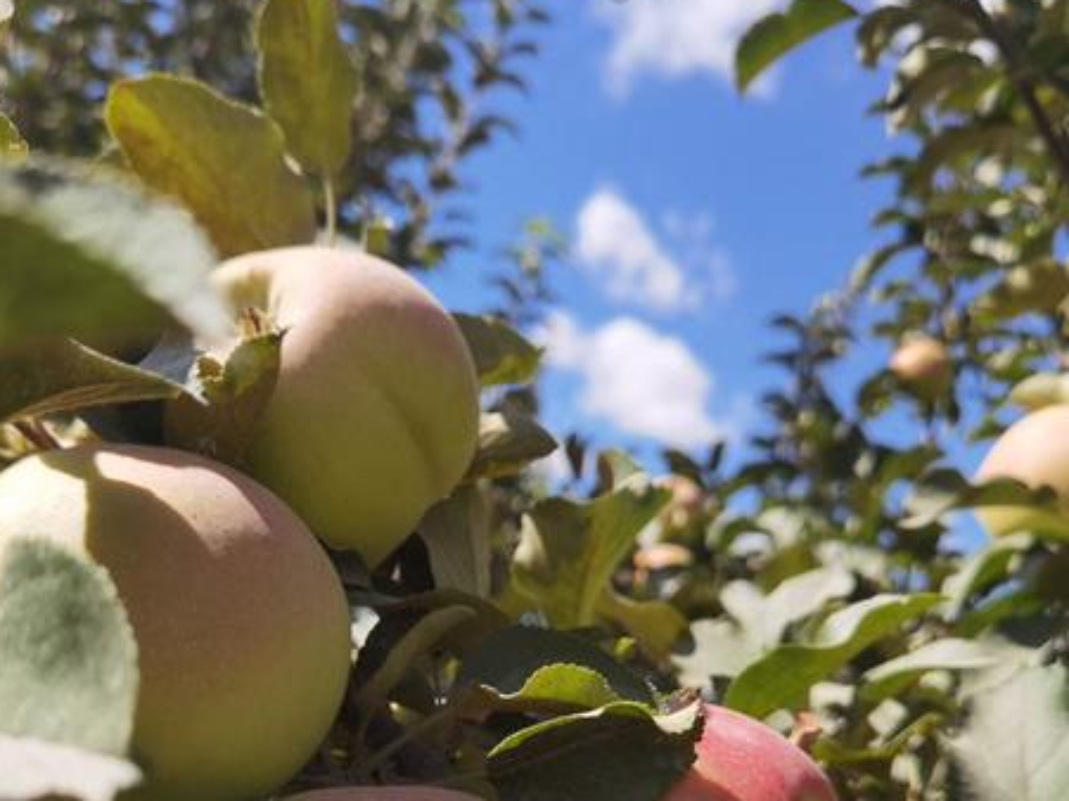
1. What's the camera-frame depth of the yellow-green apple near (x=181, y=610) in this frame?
Roughly 42.4 cm
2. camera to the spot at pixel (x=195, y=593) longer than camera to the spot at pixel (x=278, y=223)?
Nope
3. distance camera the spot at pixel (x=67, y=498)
Roughly 42.8 cm
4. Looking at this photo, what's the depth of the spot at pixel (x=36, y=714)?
Roughly 33.8 cm
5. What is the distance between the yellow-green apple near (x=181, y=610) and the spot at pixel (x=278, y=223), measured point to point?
Roughly 16.1 cm
